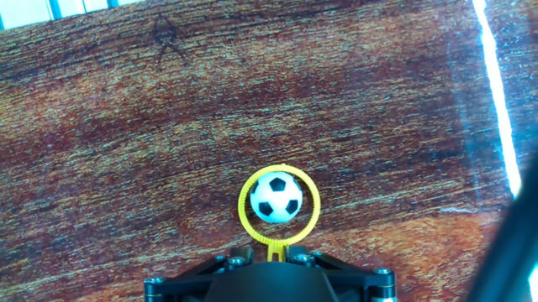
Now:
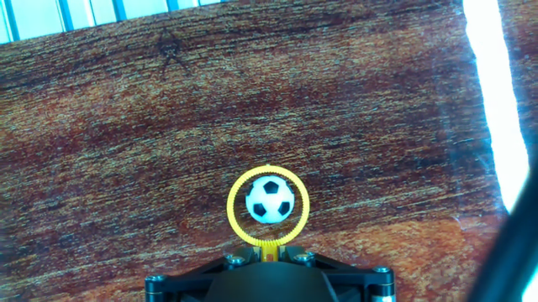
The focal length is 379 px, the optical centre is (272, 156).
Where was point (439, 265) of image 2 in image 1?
[456, 263]
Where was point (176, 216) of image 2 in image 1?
[176, 215]
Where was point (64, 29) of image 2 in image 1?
[51, 17]
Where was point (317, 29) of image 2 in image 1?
[324, 13]
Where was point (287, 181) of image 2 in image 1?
[295, 177]
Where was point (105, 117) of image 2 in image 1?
[98, 111]
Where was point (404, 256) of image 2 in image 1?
[419, 254]
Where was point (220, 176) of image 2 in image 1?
[222, 173]
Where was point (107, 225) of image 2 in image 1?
[102, 226]
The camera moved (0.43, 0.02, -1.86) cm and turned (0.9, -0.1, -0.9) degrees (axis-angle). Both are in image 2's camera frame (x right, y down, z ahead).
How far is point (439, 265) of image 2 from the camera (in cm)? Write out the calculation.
Match in image 1: (456, 263)
Lens distortion: small
Corrected for the turn = (456, 263) rotated by (-0.9, 0.1, 0.9) degrees = (456, 272)
Parallax in x = 456 - 439 = 17 px
Pixels from centre = 456 - 272 = 184 px
Depth = (focal length · move right - pixels from centre · move ahead) / parallax = (379 · 0.43 - 184 · (-1.86)) / 17 = (162.97 - (-342.24)) / 17 = 505.21 / 17 = 29.7 cm
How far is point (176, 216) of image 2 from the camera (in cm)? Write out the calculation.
Match in image 1: (176, 215)
Lens distortion: small
Corrected for the turn = (176, 215) rotated by (-0.9, 0.1, 0.9) degrees = (175, 220)
Parallax in y = 220 - 216 = 4 px, too small to triangulate
Depth by eye ≈ 28.7 cm
